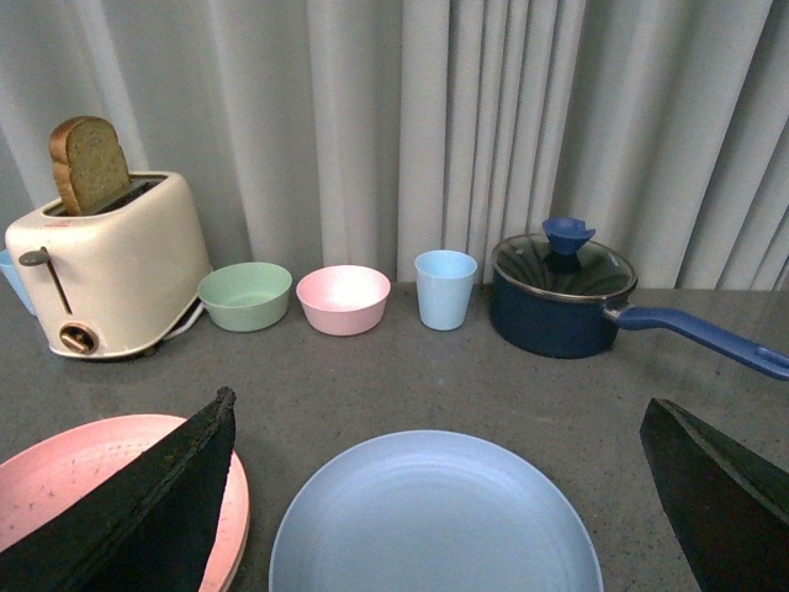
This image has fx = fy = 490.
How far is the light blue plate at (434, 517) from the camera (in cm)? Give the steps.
Physical span ≈ 21.1 cm
Edges: (286, 511), (575, 511)
Apparent span = 575 - 286 = 289 px
Distance from the camera = focal length * physical span / apparent span = 490 * 21.1 / 289 = 35.8 cm
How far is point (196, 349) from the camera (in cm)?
56.9
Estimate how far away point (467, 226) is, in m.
0.66
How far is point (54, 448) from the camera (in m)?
0.40
